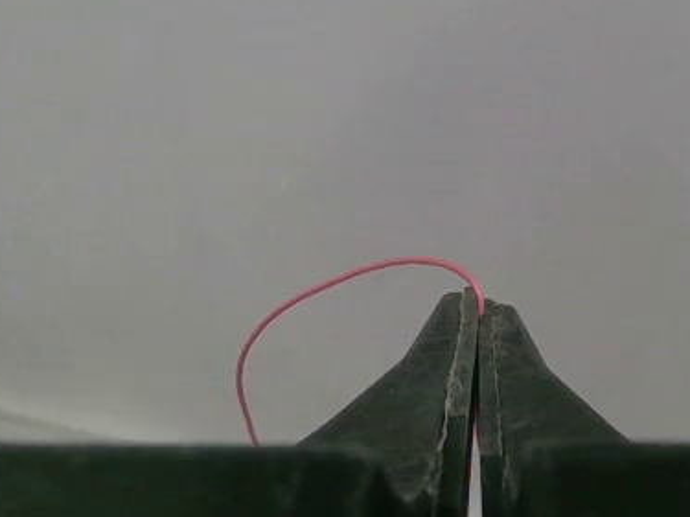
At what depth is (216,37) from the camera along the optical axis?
0.347m

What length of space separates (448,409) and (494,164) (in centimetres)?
25.5

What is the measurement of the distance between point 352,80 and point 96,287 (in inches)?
8.65

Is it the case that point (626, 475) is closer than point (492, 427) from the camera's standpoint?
Yes

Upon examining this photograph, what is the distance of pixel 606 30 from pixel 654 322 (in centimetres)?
14.5

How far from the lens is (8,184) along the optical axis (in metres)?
0.450

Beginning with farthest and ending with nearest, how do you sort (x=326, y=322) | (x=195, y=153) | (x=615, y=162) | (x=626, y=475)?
(x=326, y=322), (x=195, y=153), (x=615, y=162), (x=626, y=475)

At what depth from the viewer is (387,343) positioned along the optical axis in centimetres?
42.6

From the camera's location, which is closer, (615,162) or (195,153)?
(615,162)

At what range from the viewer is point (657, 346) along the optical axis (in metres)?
0.362

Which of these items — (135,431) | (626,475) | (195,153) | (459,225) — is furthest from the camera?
(135,431)

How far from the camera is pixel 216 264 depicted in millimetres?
433

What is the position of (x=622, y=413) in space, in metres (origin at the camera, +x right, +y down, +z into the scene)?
(0.144, 0.081, 0.398)

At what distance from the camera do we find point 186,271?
0.444 m

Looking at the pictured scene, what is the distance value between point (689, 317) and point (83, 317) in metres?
0.344

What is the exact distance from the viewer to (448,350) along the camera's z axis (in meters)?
0.115

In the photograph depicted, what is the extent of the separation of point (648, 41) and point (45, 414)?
0.474 metres

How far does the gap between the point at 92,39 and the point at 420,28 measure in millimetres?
152

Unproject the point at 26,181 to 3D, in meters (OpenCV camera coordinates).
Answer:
(-0.160, -0.040, 0.443)

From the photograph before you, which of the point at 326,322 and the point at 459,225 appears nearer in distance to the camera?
the point at 459,225

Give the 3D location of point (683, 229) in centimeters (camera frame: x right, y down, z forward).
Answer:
(14.3, -1.2, 31.9)

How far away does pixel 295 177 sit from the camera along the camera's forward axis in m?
0.378

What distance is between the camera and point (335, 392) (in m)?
0.466
